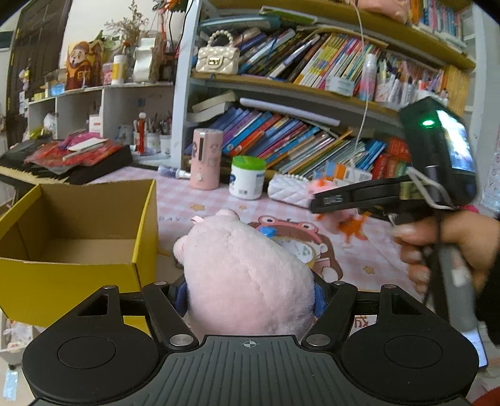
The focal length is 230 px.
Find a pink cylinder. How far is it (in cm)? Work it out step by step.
Location: (206, 159)
Edge pixels: (203, 190), (208, 128)
Size in the image = sqrt((208 - 203)^2 + (190 - 128)^2) = 62 px
Real size: about 16.9 cm
Depth = focal length * real size / size in the image = 230 * 16.9 / 62 = 62.7 cm
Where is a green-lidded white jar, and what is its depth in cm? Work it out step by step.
Location: (247, 178)
Edge pixels: (230, 175), (264, 180)
Size in the image = sqrt((264 - 230)^2 + (180 - 175)^2) = 34 px
Real size: about 8.8 cm
Depth = focal length * real size / size in the image = 230 * 8.8 / 34 = 59.5 cm
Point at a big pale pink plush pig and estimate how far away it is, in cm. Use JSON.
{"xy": [247, 272], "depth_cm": 10.4}
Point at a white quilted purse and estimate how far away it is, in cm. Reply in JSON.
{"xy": [287, 190], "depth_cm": 60.2}
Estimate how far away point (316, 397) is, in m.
0.038
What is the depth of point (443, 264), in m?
0.125
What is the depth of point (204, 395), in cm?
3.9
